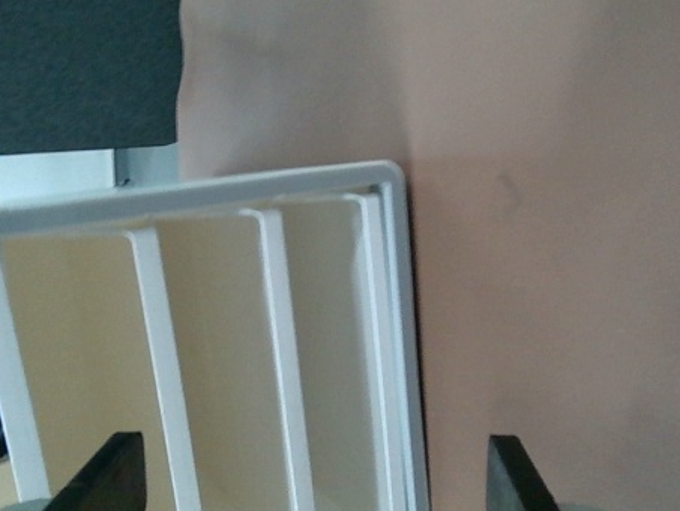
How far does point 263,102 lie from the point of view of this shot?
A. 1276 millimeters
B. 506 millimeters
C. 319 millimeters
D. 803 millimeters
B
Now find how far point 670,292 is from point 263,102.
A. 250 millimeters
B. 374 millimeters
B
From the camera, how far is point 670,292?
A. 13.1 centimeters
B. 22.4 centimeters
B
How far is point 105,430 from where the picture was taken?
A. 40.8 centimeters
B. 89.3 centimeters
A
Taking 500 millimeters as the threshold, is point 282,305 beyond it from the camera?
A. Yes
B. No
B
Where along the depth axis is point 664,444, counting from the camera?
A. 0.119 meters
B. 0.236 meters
B
